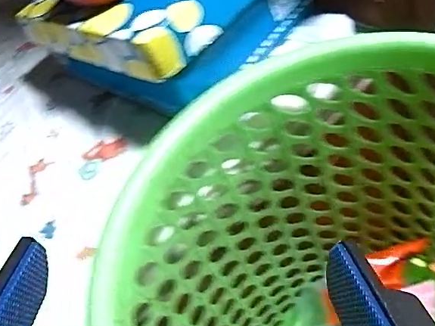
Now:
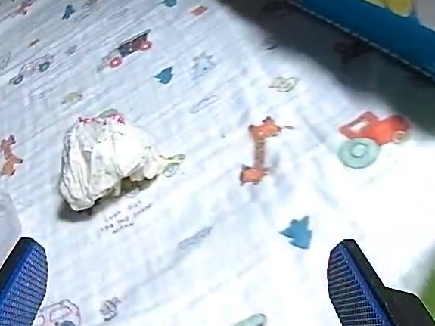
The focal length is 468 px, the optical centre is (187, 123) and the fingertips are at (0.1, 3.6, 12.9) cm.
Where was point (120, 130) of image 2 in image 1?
out of view
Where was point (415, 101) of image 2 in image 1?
[135, 125]
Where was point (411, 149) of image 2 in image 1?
[125, 158]
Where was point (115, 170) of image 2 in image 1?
out of view
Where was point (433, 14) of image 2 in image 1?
[111, 61]
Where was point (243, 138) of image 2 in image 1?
[25, 175]
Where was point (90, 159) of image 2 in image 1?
out of view
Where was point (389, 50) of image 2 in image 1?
[121, 92]
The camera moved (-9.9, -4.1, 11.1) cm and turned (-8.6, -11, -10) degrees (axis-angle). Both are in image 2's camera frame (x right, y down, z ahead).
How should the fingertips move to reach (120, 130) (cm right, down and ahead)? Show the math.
Match in image 1: out of view, so can't triangulate
Depth ≈ 27.1 cm
Right of the camera = (x - centre x) × depth / focal length = (120 - 187) × 27.1 / 468 = -3.9 cm
Down from the camera = (y - centre y) × depth / focal length = (130 - 123) × 27.1 / 468 = 0.4 cm
From the fingertips = (right, down, depth) - fingertips = (-3.9, 0.4, 27.1) - (0.1, 3.6, 12.9) = (-4.0, -3.2, 14.2) cm
Is that point where the fingertips would close? no
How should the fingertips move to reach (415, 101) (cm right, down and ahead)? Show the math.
Match in image 1: (135, 125)
Lens distortion: too large to triangulate
Depth ≈ 24.9 cm
Right of the camera ≈ 13.3 cm
Down from the camera ≈ -1.3 cm
From the fingertips = (right, down, depth) - fingertips = (13.3, -1.3, 24.9) - (0.1, 3.6, 12.9) = (13.2, -4.9, 12.0) cm
Is that point where the fingertips would close? no
